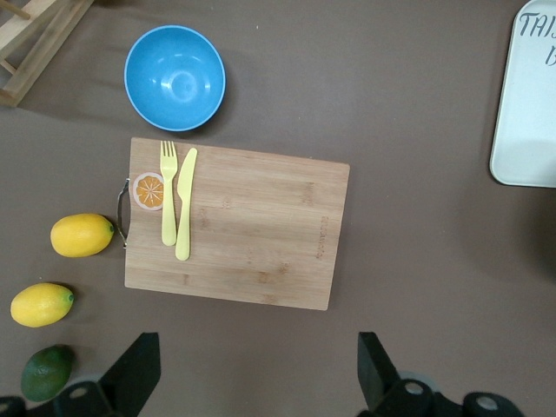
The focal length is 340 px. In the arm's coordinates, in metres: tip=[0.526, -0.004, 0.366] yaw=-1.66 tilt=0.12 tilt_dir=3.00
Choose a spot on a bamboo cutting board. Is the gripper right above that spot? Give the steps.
Bamboo cutting board: at (267, 210)
Where the gripper would land: (275, 205)
Gap right in the picture ≈ -0.012 m
Gap up in the picture ≈ -0.007 m
Picture right, in the arm's axes = (cos(yaw), sin(yaw)) = (cos(-1.66), sin(-1.66)) = (-0.089, -0.996)
Picture up, in the arm's axes = (-sin(yaw), cos(yaw)) = (0.996, -0.089)
Move = gap right × picture right + gap up × picture up = -0.012 × (-0.089, -0.996) + (-0.007) × (0.996, -0.089) = (-0.006, 0.013) m
Target = tip + move = (0.526, -0.004) + (-0.006, 0.013) = (0.520, 0.009) m
Distance to move = √((-0.006)² + 0.013²) = 0.014 m
Lined up (within 0.02 m)? 0.014 < 0.02, so yes
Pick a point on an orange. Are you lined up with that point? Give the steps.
Orange: at (148, 190)
Where the gripper would land: (275, 205)
Gap right in the picture ≈ -0.191 m
Gap up in the picture ≈ 0.028 m
Picture right, in the arm's axes = (cos(yaw), sin(yaw)) = (cos(-1.66), sin(-1.66)) = (-0.089, -0.996)
Picture up, in the arm's axes = (-sin(yaw), cos(yaw)) = (0.996, -0.089)
Move = gap right × picture right + gap up × picture up = -0.191 × (-0.089, -0.996) + 0.028 × (0.996, -0.089) = (0.045, 0.188) m
Target = tip + move = (0.526, -0.004) + (0.045, 0.188) = (0.571, 0.184) m
Distance to move = √(0.045² + 0.188²) = 0.193 m
Lined up (within 0.02 m)? 0.193 ≥ 0.02, so no
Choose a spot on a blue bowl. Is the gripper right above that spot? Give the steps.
Blue bowl: at (175, 76)
Where the gripper would land: (275, 205)
Gap right in the picture ≈ -0.140 m
Gap up in the picture ≈ 0.193 m
Picture right, in the arm's axes = (cos(yaw), sin(yaw)) = (cos(-1.66), sin(-1.66)) = (-0.089, -0.996)
Picture up, in the arm's axes = (-sin(yaw), cos(yaw)) = (0.996, -0.089)
Move = gap right × picture right + gap up × picture up = -0.140 × (-0.089, -0.996) + 0.193 × (0.996, -0.089) = (0.205, 0.122) m
Target = tip + move = (0.526, -0.004) + (0.205, 0.122) = (0.731, 0.118) m
Distance to move = √(0.205² + 0.122²) = 0.239 m
Lined up (within 0.02 m)? 0.239 ≥ 0.02, so no
